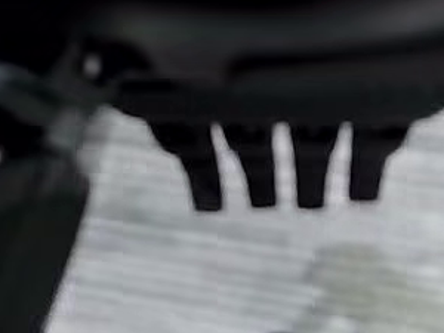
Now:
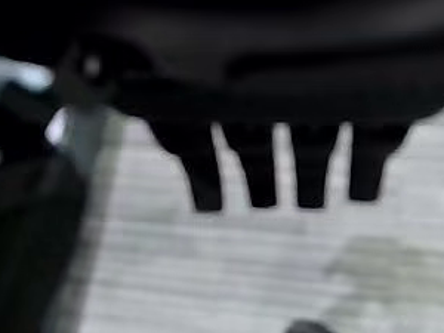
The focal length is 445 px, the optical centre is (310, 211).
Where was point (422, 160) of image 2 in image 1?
[406, 183]
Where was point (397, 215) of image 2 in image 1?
[379, 234]
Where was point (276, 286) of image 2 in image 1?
[252, 298]
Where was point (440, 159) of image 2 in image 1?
[424, 184]
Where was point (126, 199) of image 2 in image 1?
[104, 196]
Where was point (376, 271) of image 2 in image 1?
[354, 290]
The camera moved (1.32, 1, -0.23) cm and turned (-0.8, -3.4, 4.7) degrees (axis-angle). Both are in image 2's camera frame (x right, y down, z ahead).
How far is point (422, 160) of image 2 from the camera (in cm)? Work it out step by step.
In image 1: (406, 183)
Lens distortion: small
Without the rotation = (406, 183) rotated by (0.8, 3.4, -4.7) degrees = (431, 167)
Disparity in x = 431 − 422 = 9 px, too small to triangulate
Estimated depth ≈ 57.8 cm
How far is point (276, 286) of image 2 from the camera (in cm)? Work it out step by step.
In image 1: (252, 298)
Lens distortion: small
Without the rotation = (252, 298) rotated by (0.8, 3.4, -4.7) degrees = (286, 294)
Disparity in x = 286 − 276 = 10 px
Pixels from centre = 286 − 310 = -24 px
Depth = (focal length × move right − pixels from centre × move ahead) ÷ disparity = (445 × 1.32 − (-24) × (-0.23)) ÷ 10 = (587.4 − 5.52) ÷ 10 = 581.88 ÷ 10 = 58.2 cm
